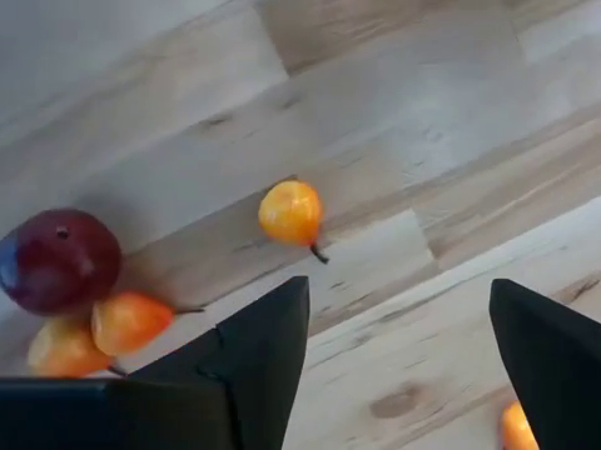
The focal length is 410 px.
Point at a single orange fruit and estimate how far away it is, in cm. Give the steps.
Pixel: (291, 214)
Endpoints: (288, 243), (314, 189)
Span in pixels = sqrt((314 - 288)**2 + (243 - 189)**2) = 60 px
True span ~ 3.0 cm
Depth = focal length * true span / span in pixels = 410 * 3.0 / 60 = 20.5 cm
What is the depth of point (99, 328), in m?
0.194
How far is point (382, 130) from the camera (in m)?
0.216
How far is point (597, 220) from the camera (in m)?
0.243
